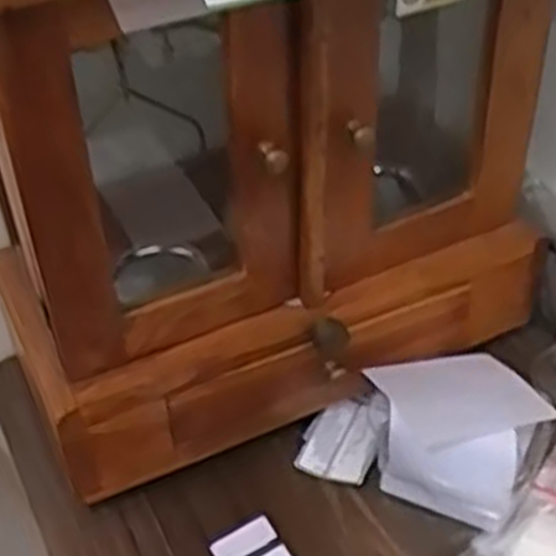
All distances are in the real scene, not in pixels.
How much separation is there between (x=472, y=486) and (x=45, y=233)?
12.72 inches

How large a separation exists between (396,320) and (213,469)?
0.567 ft

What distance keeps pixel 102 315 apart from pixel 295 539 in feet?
0.667

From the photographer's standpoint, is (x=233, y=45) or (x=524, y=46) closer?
(x=233, y=45)

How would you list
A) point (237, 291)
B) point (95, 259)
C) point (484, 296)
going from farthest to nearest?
point (484, 296)
point (237, 291)
point (95, 259)

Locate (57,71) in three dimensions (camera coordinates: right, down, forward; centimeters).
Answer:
(-10.7, -10.0, 45.0)

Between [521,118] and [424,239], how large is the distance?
107 mm

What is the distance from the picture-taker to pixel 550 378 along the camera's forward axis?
764 mm

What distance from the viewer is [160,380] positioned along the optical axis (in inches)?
24.51

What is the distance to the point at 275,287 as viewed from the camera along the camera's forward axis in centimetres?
63.2

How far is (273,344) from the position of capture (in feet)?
2.111

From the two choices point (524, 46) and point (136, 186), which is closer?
point (524, 46)

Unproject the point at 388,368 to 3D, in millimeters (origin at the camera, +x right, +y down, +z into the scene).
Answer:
(79, 65, 686)

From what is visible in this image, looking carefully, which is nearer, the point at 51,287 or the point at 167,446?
the point at 51,287

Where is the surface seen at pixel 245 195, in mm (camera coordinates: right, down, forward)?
(-20, -50, 571)

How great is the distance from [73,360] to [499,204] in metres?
0.323

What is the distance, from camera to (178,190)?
772mm

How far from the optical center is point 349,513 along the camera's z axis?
659 millimetres

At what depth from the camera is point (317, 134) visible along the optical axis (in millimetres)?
545

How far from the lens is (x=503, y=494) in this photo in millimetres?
636

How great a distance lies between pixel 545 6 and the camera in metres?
0.583

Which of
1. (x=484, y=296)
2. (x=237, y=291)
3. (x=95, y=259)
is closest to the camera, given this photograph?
(x=95, y=259)

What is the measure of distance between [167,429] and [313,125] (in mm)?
231
